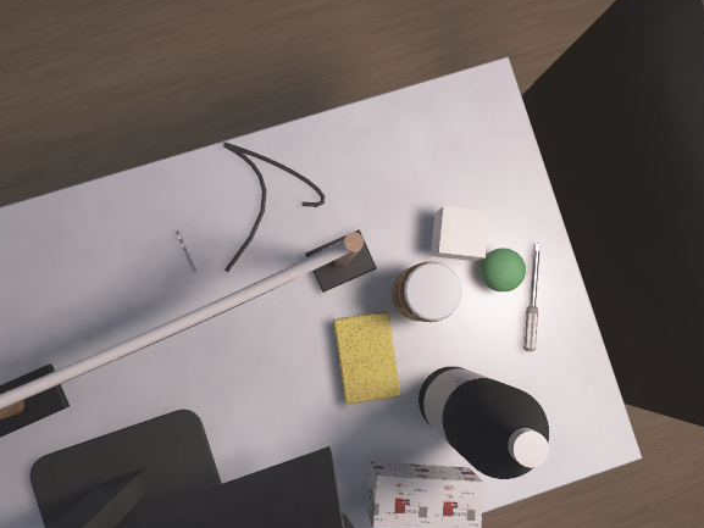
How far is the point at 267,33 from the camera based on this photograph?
1.787 metres

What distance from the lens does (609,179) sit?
3.320 feet

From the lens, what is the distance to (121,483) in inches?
30.61

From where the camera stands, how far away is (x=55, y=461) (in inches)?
32.67

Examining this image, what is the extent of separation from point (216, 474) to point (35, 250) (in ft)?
1.201

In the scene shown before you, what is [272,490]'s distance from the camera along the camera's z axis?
0.624 meters

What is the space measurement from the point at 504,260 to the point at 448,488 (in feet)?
0.927

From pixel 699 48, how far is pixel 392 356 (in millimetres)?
490

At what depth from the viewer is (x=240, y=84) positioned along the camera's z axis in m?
1.773

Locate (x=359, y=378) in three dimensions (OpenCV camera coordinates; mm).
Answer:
(9, 144, 847)

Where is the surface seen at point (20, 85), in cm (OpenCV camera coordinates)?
(-85.8, -46.0, 173.6)

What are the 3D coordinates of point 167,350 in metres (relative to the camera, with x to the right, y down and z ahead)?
(-0.235, 0.111, 0.858)

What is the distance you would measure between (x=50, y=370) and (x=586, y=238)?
2.796 feet

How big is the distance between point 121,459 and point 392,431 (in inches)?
13.46

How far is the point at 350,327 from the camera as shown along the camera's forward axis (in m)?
0.851

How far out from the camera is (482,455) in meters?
0.620

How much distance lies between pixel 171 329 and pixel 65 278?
0.256 meters

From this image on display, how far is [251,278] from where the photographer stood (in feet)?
2.858
